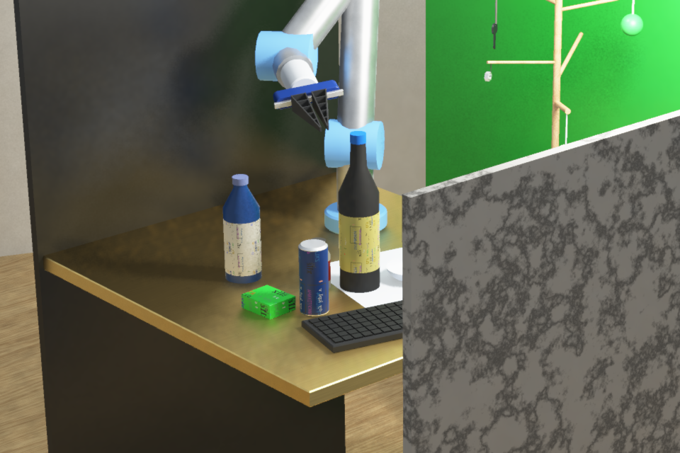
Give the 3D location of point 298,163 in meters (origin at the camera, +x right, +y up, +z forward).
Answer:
(-0.090, 0.137, 4.183)

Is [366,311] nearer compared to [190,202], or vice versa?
[366,311]

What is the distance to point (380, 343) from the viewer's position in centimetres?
338.9

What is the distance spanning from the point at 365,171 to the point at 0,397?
1825 mm

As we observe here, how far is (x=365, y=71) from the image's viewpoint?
3.84 metres

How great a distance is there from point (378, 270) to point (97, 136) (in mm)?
644

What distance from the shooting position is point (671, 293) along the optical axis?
3340mm

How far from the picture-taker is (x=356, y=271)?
359.0 cm

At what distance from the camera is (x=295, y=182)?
4193 mm

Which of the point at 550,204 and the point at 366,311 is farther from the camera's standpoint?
the point at 366,311

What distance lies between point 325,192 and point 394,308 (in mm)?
691

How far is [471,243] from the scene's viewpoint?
117.21 inches

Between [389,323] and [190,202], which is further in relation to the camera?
[190,202]

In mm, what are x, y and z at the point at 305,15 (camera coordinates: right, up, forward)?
(-68, 414, 3796)

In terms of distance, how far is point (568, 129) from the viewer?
13.370 feet

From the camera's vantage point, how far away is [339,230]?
11.780 feet

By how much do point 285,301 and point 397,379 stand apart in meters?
1.62

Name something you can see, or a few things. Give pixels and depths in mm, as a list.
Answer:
- box (268,301): 3502 mm
